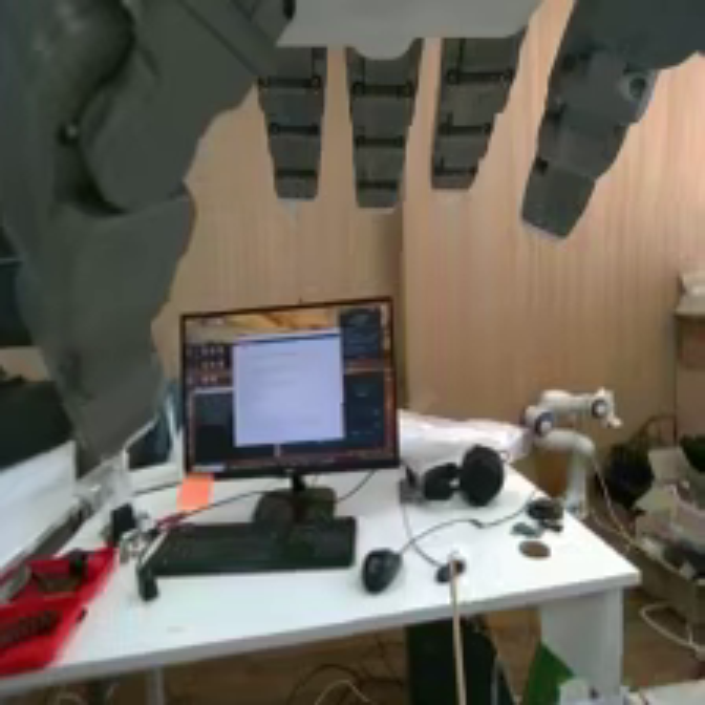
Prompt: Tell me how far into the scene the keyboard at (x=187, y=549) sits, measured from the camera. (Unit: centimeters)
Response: around 92.5 cm

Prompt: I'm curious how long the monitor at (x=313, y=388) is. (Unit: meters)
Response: around 0.525 m

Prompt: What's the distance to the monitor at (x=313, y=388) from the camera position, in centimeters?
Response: around 106.5 cm

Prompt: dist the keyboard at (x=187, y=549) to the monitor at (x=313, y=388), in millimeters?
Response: around 387 mm

